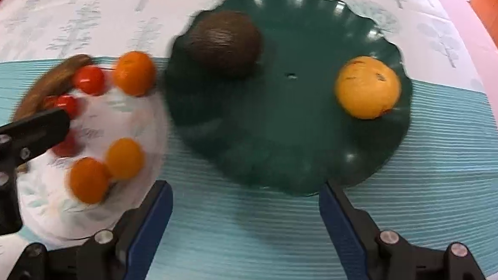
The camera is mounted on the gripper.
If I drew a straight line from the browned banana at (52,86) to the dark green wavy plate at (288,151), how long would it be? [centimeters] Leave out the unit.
26
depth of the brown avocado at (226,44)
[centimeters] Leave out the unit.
21
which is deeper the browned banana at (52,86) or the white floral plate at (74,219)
browned banana
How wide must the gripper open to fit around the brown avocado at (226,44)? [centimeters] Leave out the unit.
6
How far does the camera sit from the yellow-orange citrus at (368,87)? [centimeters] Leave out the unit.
19
